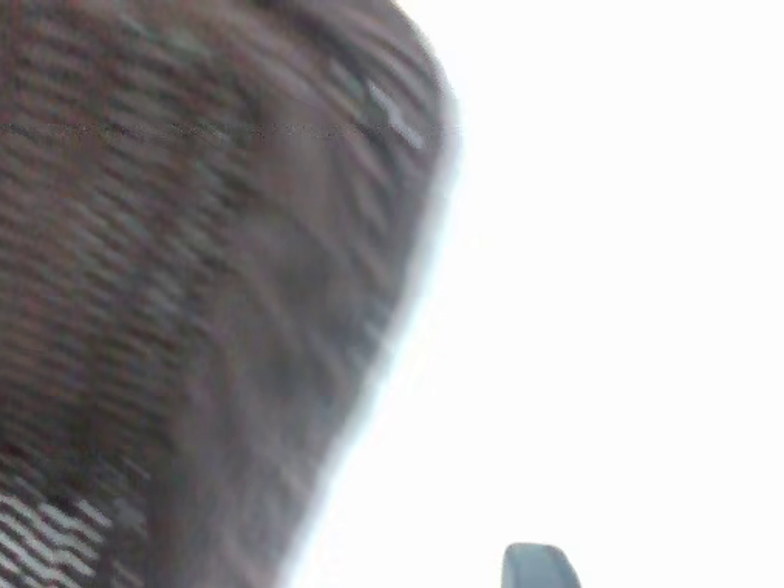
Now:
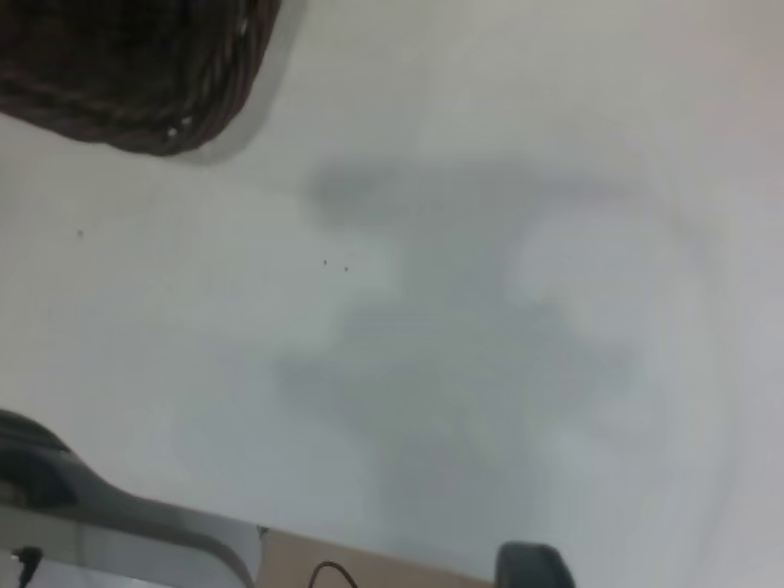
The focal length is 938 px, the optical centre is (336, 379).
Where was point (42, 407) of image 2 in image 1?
out of view
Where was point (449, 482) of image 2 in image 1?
out of view
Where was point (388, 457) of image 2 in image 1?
out of view
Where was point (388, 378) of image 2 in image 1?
out of view
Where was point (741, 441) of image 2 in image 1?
out of view
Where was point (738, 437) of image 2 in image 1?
out of view
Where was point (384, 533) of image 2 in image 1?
out of view
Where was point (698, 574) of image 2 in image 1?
out of view
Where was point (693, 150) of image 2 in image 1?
out of view
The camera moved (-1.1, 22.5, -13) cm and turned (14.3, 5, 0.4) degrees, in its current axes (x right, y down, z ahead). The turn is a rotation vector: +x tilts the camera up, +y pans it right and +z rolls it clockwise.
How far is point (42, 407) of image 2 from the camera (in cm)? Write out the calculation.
In image 1: out of view, so can't triangulate
Estimated depth ≈ 42.7 cm
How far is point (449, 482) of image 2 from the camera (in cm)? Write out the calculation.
In image 1: out of view, so can't triangulate
Estimated depth ≈ 44.4 cm
